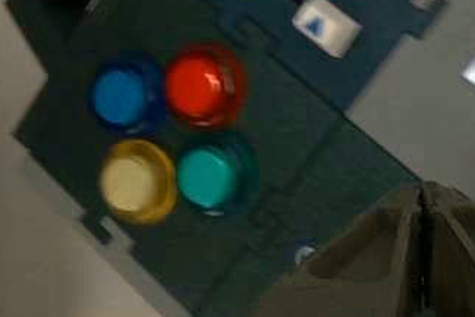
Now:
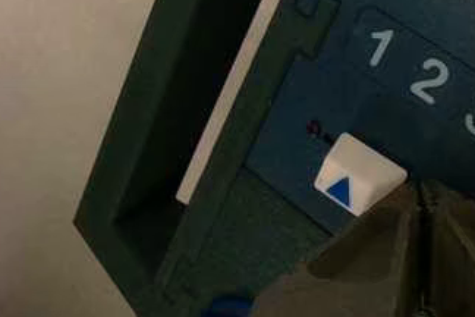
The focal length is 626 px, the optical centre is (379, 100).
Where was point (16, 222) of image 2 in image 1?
out of view
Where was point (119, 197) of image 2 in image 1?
out of view
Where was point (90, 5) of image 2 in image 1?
out of view
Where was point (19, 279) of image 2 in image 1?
out of view
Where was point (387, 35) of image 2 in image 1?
out of view
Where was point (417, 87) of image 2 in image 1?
out of view
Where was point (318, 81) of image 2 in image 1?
out of view
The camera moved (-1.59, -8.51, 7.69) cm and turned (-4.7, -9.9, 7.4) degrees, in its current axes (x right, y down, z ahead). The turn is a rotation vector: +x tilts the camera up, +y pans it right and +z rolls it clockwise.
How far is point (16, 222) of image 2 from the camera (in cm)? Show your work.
In image 1: out of view, so can't triangulate
Estimated depth ≈ 35.3 cm
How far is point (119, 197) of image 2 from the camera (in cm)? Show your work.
In image 1: out of view, so can't triangulate
Estimated depth ≈ 19.2 cm
